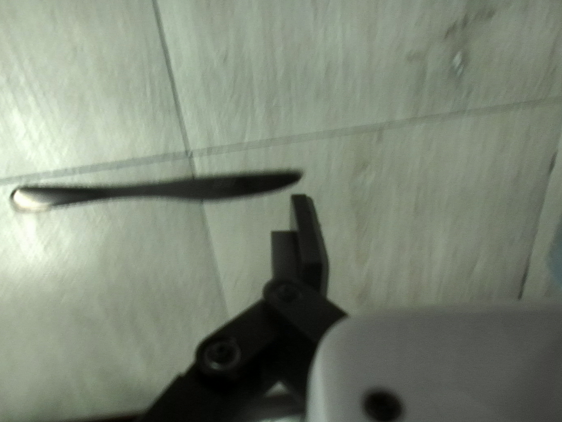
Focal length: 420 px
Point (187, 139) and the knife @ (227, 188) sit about 5.3 cm from each other.
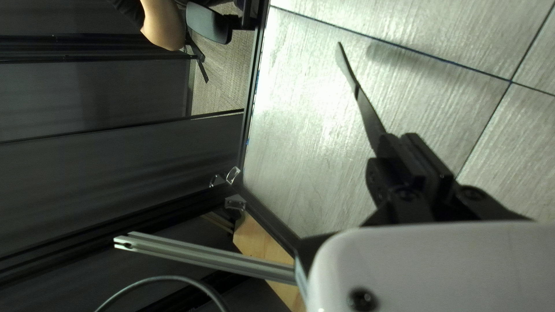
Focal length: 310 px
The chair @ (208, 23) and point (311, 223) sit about 71.1 cm from each other.
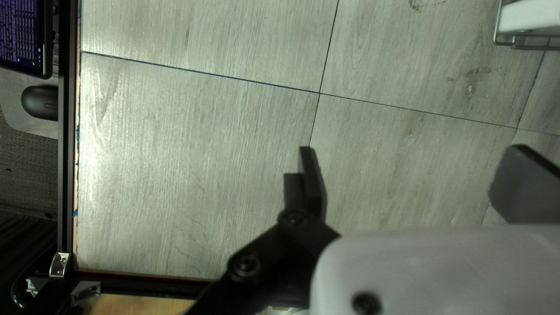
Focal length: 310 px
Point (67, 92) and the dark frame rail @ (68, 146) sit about 7.1 cm from each other.
